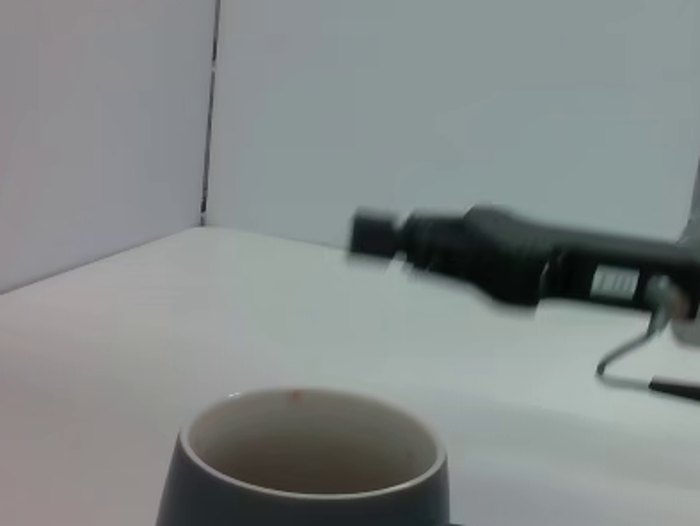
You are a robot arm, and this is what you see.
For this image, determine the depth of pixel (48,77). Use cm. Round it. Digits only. 72
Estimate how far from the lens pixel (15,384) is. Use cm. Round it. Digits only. 58
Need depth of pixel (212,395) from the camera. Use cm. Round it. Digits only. 58
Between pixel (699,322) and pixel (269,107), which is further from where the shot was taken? pixel (269,107)
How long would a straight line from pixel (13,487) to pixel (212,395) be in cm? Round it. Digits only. 14
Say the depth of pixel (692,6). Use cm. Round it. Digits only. 83
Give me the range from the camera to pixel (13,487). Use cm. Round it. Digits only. 47
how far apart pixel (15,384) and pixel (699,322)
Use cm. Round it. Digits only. 35
